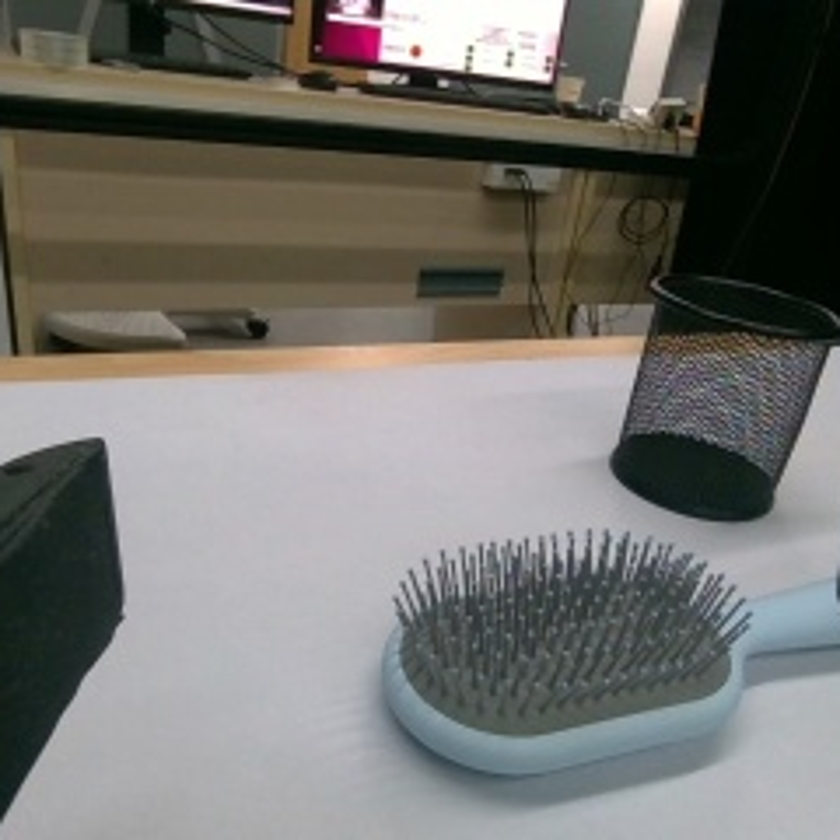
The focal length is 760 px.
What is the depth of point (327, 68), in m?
1.707
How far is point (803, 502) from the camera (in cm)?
39.1
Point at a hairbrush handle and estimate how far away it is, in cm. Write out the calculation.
Pixel: (799, 614)
Edges: (784, 593), (798, 647)
Span in pixels = √((798 − 784)² + (647 − 593)²) = 56 px
Physical span ≈ 2.0 cm
Distance = focal length × physical span ÷ span in pixels = 760 × 2.0 ÷ 56 = 27.1 cm
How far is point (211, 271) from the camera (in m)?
1.469
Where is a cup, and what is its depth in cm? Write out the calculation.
Pixel: (736, 344)
Edges: (633, 378), (803, 418)
Span in pixels = √((803 − 633)² + (418 − 378)²) = 175 px
Physical span ≈ 7.8 cm
Distance = focal length × physical span ÷ span in pixels = 760 × 7.8 ÷ 175 = 33.9 cm
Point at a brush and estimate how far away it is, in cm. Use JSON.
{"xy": [568, 649], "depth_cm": 22.2}
